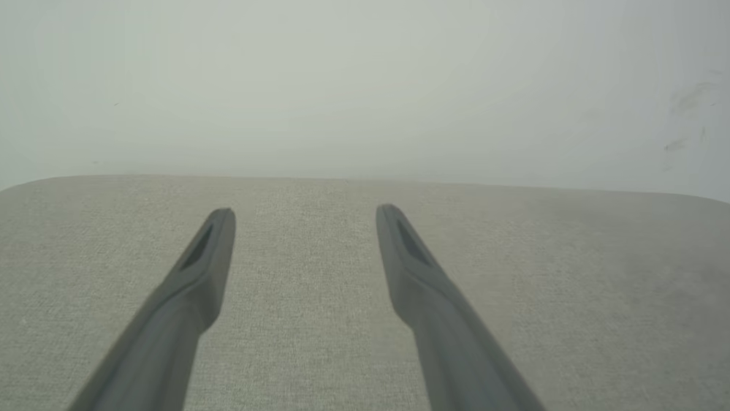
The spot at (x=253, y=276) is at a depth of three hundred eight millimetres.
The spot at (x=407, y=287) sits eighty-four millimetres from the camera.
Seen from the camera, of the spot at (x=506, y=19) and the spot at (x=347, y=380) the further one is the spot at (x=506, y=19).
